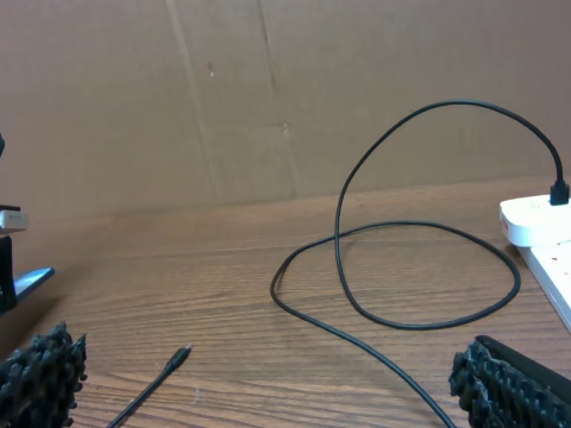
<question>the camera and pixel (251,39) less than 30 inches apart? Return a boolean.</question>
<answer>true</answer>
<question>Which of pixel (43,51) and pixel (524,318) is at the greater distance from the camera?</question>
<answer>pixel (43,51)</answer>
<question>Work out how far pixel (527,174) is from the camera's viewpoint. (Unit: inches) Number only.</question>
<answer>22.1</answer>
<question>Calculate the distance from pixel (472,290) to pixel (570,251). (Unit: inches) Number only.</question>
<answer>3.6</answer>
